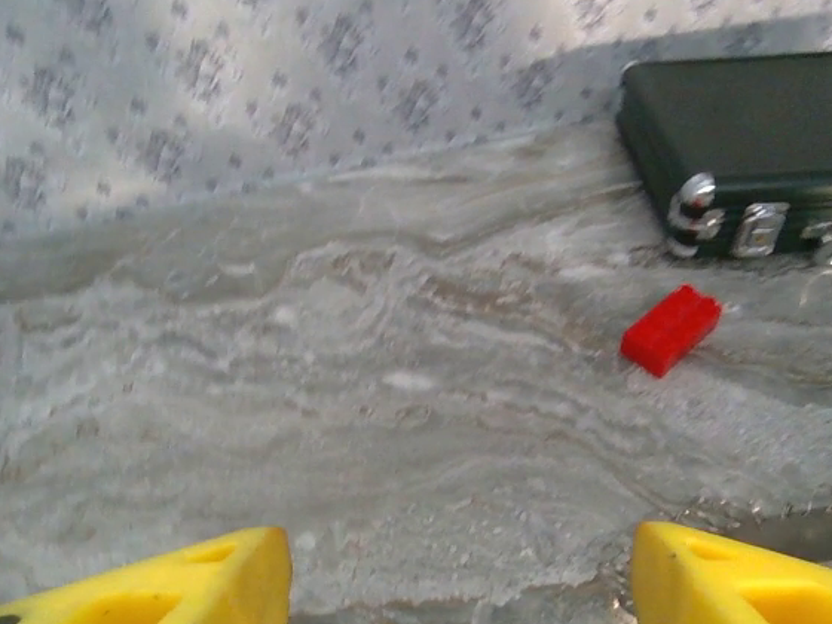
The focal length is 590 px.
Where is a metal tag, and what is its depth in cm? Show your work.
Pixel: (764, 219)
Opposite edges: (749, 258), (769, 204)
Size in pixels = √((769 − 749)² + (258 − 204)²) = 58 px
Actual size ≈ 4.0 cm
Depth = focal length × actual size / size in pixels = 590 × 4.0 / 58 = 40.7 cm
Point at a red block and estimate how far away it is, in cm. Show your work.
Pixel: (655, 343)
Opposite edges: (653, 310), (690, 349)
Size in pixels = √((690 − 653)² + (349 − 310)²) = 54 px
Actual size ≈ 3.3 cm
Depth = focal length × actual size / size in pixels = 590 × 3.3 / 54 = 36.1 cm
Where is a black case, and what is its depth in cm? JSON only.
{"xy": [771, 155], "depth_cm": 39.7}
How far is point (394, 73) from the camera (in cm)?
51.7
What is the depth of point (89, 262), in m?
0.471
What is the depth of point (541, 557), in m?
0.291
